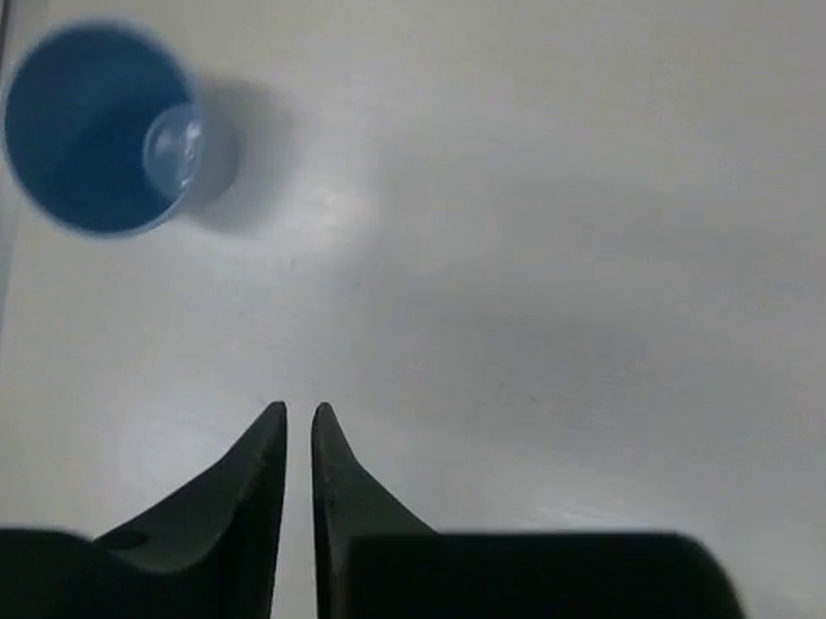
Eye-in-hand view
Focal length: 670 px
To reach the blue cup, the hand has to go left.
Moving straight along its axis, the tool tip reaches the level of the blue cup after 9.3 inches.
